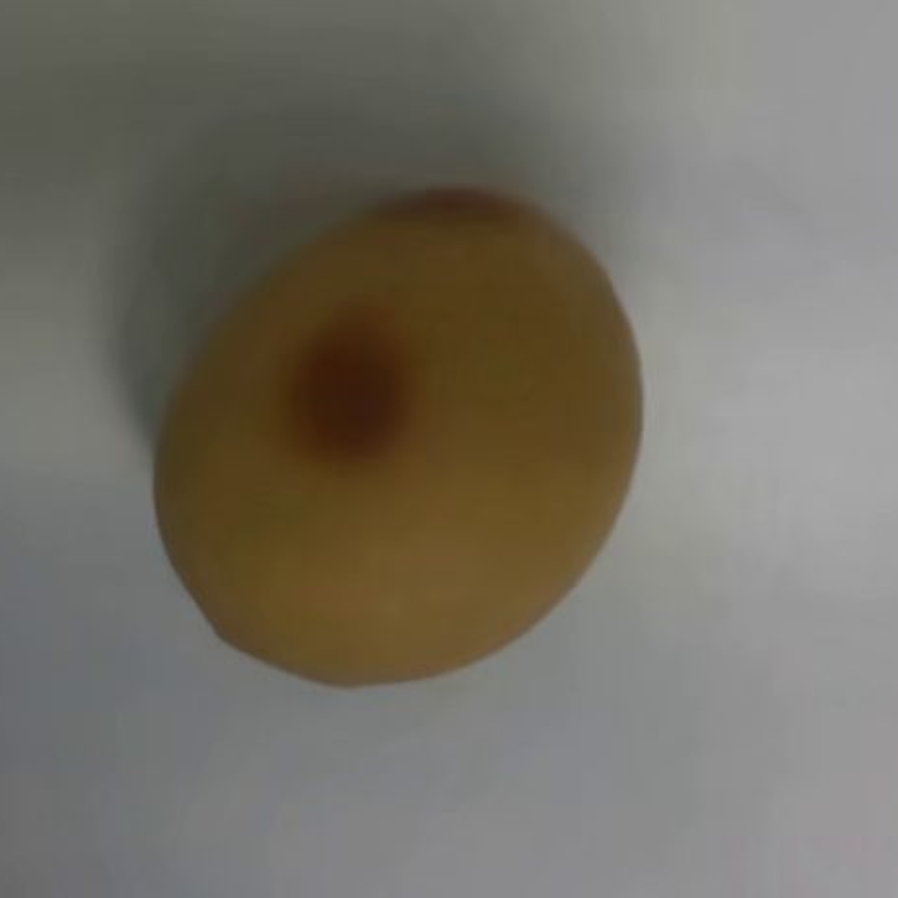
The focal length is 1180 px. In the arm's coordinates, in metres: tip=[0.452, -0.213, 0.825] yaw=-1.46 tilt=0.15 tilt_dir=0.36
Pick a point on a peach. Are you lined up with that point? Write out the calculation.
Peach: at (397, 444)
Going straight down, the gripper lands at: (451, 638)
Offset right in the image ~ -0.006 m
Offset up in the image ~ 0.024 m
Image right, in the arm's axes = (cos(yaw), sin(yaw)) = (cos(-1.46), sin(-1.46)) = (0.111, -0.994)
Image up, in the arm's axes = (-sin(yaw), cos(yaw)) = (0.994, 0.111)
Move = offset right * image right + offset up * image up = -0.006 * (0.111, -0.994) + 0.024 * (0.994, 0.111) = (0.023, 0.009) m
Goal = tip + move = (0.452, -0.213) + (0.023, 0.009) = (0.475, -0.204) m
Distance to move = sqrt(0.023**2 + 0.009**2) = 0.025 m
Lined up (within 0.02 m)? 0.025 >= 0.02, so no
